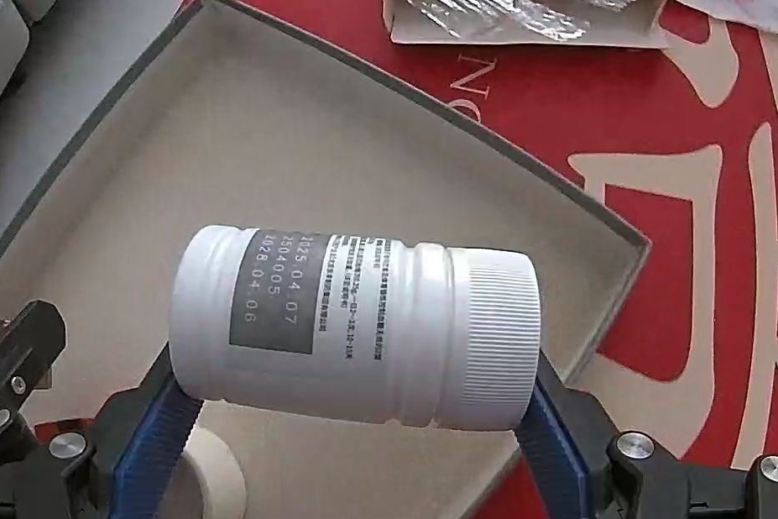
Comparing how far the tape roll at column 204, row 501 and the white bottle at column 348, row 327 are from the camera, the farther is the tape roll.
The white bottle at column 348, row 327 lies at a distance from the tape roll at column 204, row 501 of about 9.7cm.
Side to side, the width of the white bottle at column 348, row 327 is about 3.5cm.
